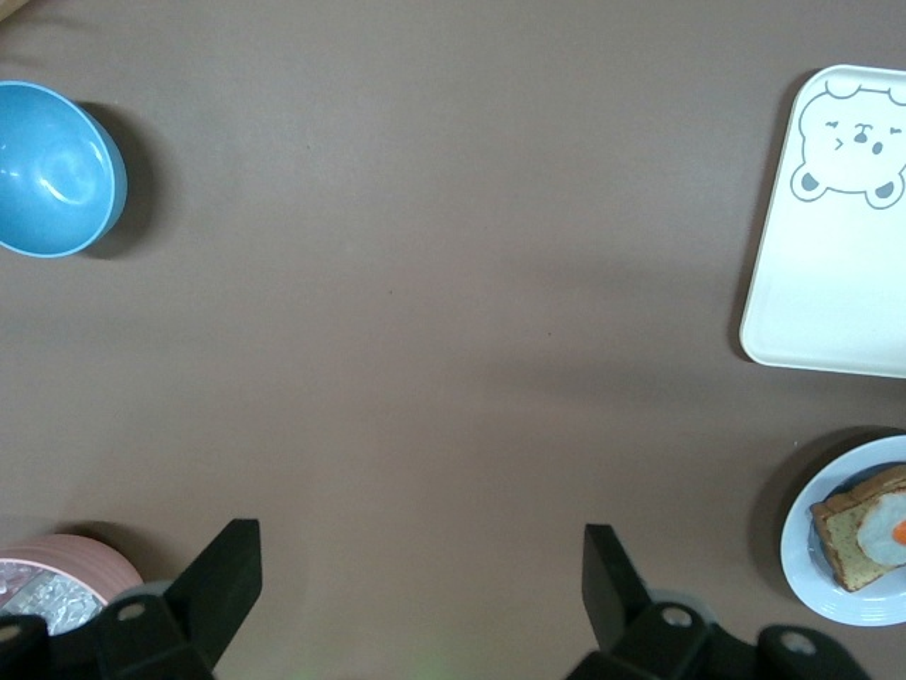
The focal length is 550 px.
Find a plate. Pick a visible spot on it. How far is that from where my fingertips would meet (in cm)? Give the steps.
Where the fingertips would meet: pixel (423, 553), depth ≈ 16.4 cm
Plate: pixel (826, 303), depth ≈ 52.1 cm
Ahead = object depth - fingertip depth = 52.1 - 16.4 = 35.7 cm
Right of the fingertips ≈ 36.3 cm
Down from the fingertips ≈ -10.3 cm
Total distance = sqrt(ahead^2 + right^2 + down^2) = sqrt(35.7^2 + 36.3^2 + (-10.3)^2) = 51.9 cm
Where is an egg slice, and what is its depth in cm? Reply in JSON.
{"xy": [882, 531], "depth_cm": 53.3}
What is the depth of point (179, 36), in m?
0.462
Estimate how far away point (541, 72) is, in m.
0.471
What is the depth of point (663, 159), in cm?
48.9
